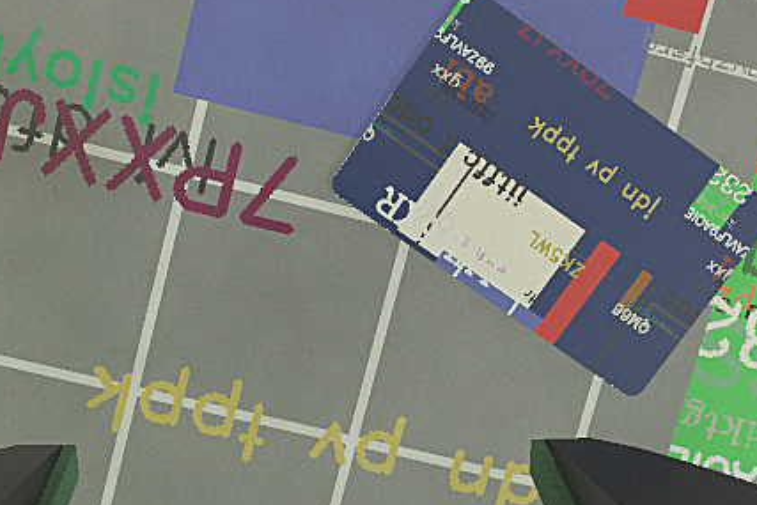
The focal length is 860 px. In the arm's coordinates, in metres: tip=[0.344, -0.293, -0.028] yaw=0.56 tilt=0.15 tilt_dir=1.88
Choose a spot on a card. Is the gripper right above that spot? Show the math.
Card: at (552, 194)
Going straight down, the gripper lands at: (293, 362)
Gap right in the picture: about 0.058 m
Gap up in the picture: about 0.037 m
Picture right, in the arm's axes = (cos(yaw), sin(yaw)) = (cos(0.56), sin(0.56)) = (0.847, 0.531)
Picture up, in the arm's axes = (-sin(yaw), cos(yaw)) = (-0.531, 0.847)
Move = gap right * picture right + gap up * picture up = 0.058 * (0.847, 0.531) + 0.037 * (-0.531, 0.847) = (0.029, 0.062) m
New position = tip + move = (0.344, -0.293) + (0.029, 0.062) = (0.373, -0.231) m
Length of the move = sqrt(0.029^2 + 0.062^2) = 0.068 m
Lined up (within 0.02 m)? 0.068 >= 0.02, so no
